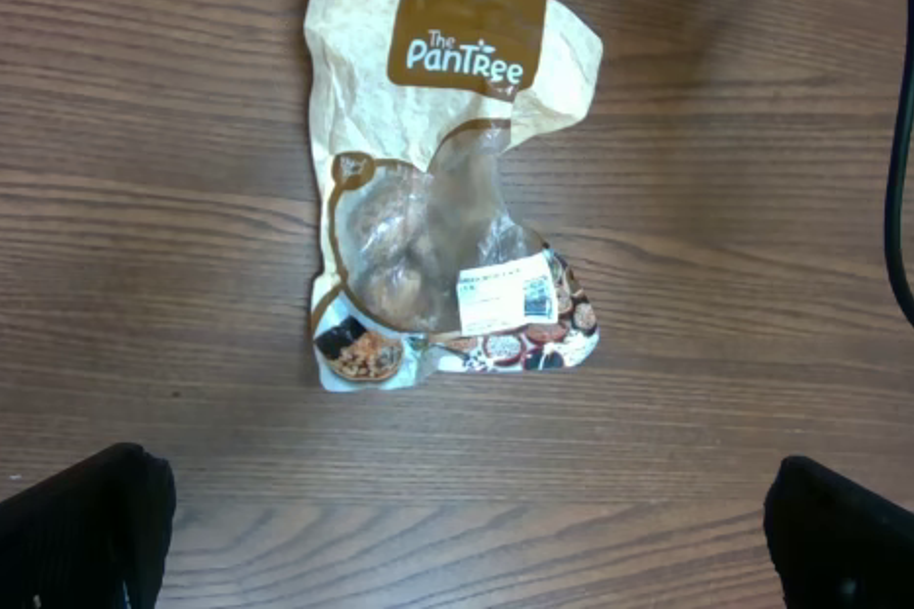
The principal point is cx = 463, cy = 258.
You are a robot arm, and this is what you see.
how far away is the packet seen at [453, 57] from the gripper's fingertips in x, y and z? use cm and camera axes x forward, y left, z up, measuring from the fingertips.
[19.4, 0.3, 12.5]

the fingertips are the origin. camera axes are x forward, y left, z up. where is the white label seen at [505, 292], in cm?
[21.1, -2.2, 1.7]

